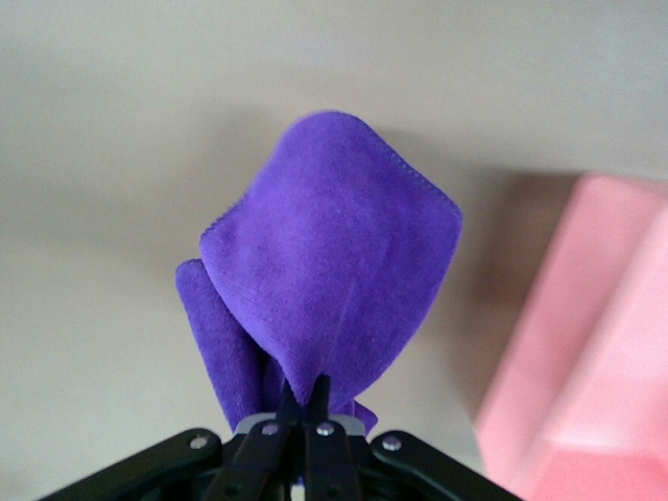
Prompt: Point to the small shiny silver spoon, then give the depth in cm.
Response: I can't see the small shiny silver spoon here.

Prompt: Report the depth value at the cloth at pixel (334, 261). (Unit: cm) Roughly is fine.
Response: about 17 cm

